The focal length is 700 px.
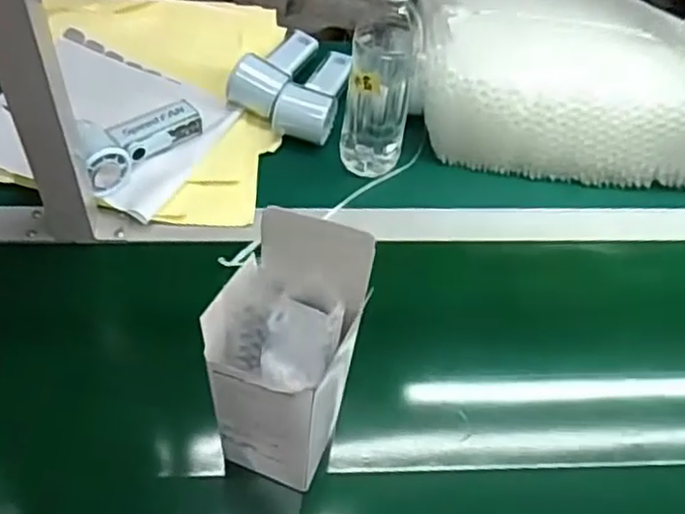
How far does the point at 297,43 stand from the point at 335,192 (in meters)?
0.230

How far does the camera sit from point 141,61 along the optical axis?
0.820 meters

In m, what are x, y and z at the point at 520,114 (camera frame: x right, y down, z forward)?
(0.181, -0.145, 0.725)

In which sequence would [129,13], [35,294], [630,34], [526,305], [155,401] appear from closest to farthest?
[630,34] → [129,13] → [35,294] → [155,401] → [526,305]

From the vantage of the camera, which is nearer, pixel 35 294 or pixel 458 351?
pixel 35 294

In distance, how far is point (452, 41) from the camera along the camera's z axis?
71.6 cm

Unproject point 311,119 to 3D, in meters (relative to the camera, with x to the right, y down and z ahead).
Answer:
(-0.034, -0.149, 0.757)

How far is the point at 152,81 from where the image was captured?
79.8 cm

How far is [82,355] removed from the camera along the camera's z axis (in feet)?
3.428

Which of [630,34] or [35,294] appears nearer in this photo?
[630,34]

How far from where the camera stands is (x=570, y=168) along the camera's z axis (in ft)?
2.507

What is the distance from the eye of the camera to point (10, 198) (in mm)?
727

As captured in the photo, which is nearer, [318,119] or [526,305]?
[318,119]

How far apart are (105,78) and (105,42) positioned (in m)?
0.041

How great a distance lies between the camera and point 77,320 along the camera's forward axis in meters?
1.026

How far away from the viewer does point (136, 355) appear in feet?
3.580

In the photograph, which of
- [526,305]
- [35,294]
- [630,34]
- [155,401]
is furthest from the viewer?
[526,305]

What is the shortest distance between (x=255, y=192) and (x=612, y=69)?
39.5cm

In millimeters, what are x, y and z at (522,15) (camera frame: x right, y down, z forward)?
(194, -261, 770)

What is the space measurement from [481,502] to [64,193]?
20.85 inches

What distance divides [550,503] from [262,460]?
0.384m

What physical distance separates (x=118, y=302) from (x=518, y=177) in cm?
62.1

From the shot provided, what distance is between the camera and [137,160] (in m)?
0.709
